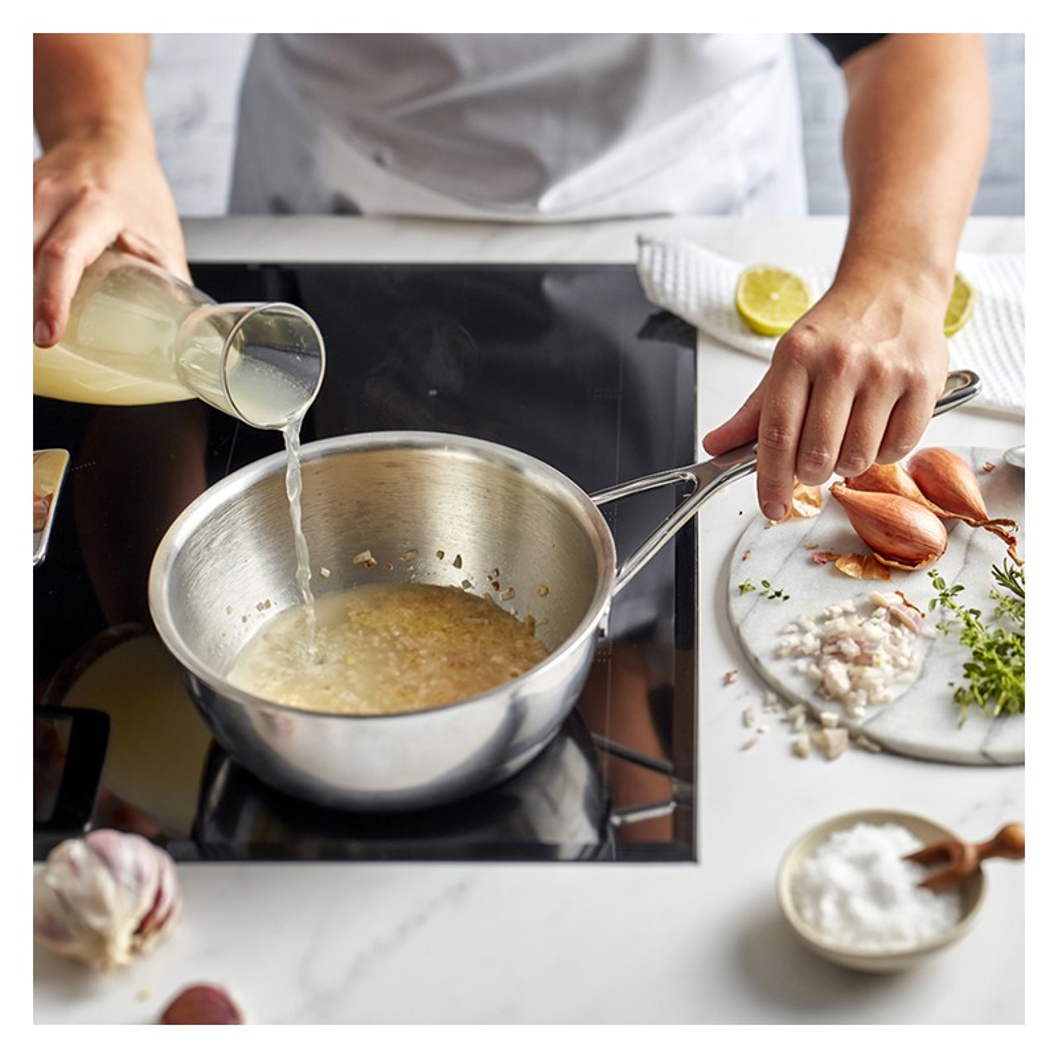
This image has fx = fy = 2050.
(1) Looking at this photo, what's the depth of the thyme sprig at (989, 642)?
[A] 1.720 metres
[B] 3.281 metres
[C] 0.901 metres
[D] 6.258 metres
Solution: [C] 0.901 metres
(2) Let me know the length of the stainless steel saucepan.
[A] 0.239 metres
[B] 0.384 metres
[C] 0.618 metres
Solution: [B] 0.384 metres
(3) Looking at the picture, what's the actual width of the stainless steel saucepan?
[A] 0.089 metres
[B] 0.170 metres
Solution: [B] 0.170 metres
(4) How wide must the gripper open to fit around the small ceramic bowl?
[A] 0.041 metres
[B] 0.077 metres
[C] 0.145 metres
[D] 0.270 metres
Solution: [B] 0.077 metres
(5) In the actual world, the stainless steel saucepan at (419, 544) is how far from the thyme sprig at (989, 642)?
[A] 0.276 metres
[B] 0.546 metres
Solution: [A] 0.276 metres
